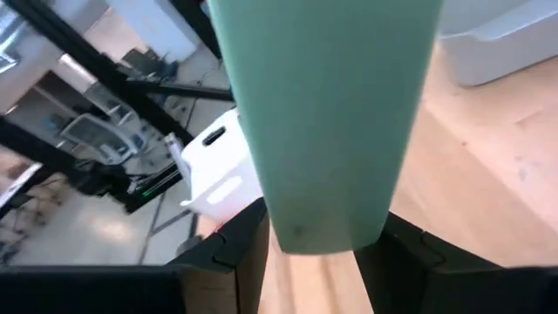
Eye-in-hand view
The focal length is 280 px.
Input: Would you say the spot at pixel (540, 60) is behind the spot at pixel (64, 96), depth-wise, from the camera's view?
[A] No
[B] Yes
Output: A
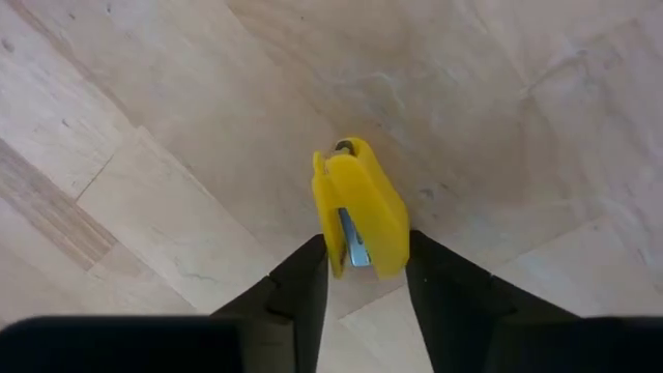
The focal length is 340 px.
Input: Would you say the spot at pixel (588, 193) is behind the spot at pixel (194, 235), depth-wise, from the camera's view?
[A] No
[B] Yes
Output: A
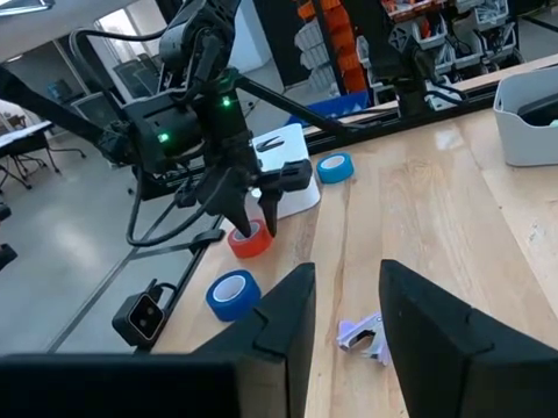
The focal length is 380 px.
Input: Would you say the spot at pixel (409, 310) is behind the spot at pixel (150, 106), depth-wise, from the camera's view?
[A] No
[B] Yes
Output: A
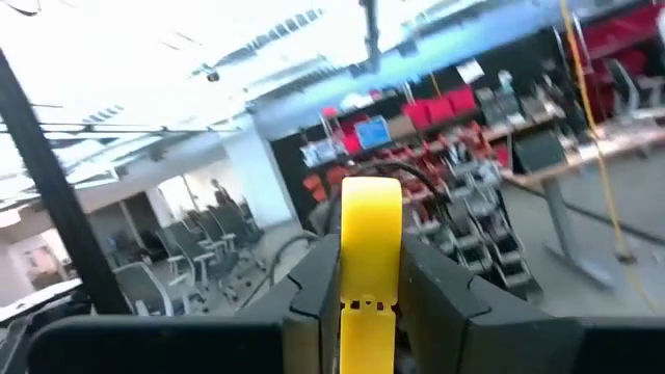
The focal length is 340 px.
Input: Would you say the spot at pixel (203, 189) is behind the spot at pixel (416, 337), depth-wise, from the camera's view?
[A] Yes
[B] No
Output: A
